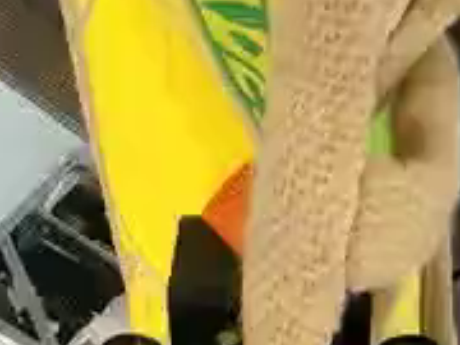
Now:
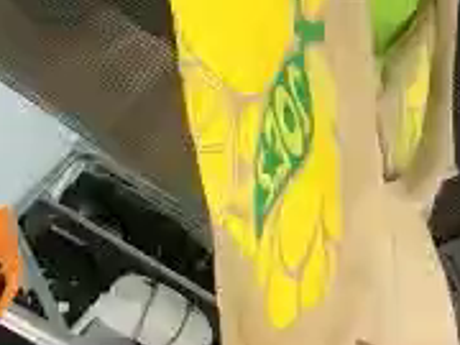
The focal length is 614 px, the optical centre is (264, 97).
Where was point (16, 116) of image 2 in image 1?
[8, 125]
